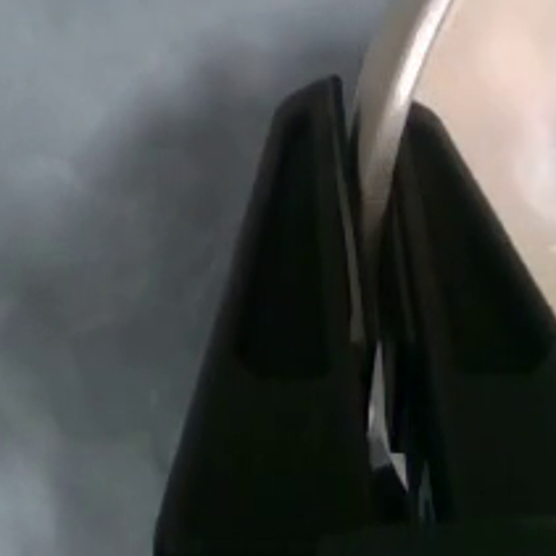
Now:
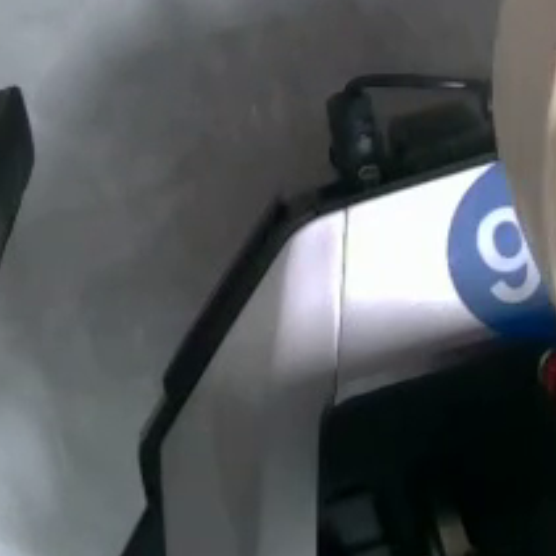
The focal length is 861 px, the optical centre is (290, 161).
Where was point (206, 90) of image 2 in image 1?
[238, 163]
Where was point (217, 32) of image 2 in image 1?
[253, 109]
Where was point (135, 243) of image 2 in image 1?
[156, 304]
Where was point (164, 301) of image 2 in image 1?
[178, 363]
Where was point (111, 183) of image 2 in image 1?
[139, 244]
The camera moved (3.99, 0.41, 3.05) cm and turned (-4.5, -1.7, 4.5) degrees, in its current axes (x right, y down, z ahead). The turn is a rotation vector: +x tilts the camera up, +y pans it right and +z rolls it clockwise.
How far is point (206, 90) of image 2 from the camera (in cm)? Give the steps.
In image 1: (238, 163)
Lens distortion: small
Without the rotation = (238, 163) rotated by (4.5, 1.7, -4.5) degrees = (261, 98)
Parallax in x = 261 - 206 = 55 px
Pixels from centre = 261 - 290 = -29 px
Depth = (focal length * move right - pixels from centre * move ahead) / parallax = (861 * 3.99 - (-29) * 3.05) / 55 = (3435.39 - (-88.45)) / 55 = 3523.84 / 55 = 64.1 cm
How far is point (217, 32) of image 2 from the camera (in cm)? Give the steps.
In image 1: (253, 109)
Lens distortion: small
Without the rotation = (253, 109) rotated by (4.5, 1.7, -4.5) degrees = (272, 43)
Parallax in x = 272 - 217 = 55 px
Pixels from centre = 272 - 290 = -18 px
Depth = (focal length * move right - pixels from centre * move ahead) / parallax = (861 * 3.99 - (-18) * 3.05) / 55 = (3435.39 - (-54.9)) / 55 = 3490.29 / 55 = 63.5 cm
